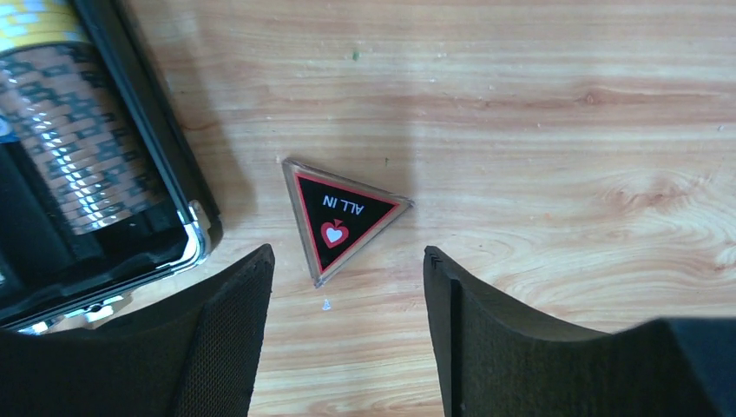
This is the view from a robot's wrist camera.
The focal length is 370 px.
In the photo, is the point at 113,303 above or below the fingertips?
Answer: below
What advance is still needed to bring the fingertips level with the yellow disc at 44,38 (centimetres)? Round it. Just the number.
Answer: 5
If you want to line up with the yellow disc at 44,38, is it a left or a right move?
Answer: left
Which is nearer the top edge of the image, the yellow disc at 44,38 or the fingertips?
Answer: the yellow disc at 44,38
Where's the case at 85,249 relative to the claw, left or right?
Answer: left
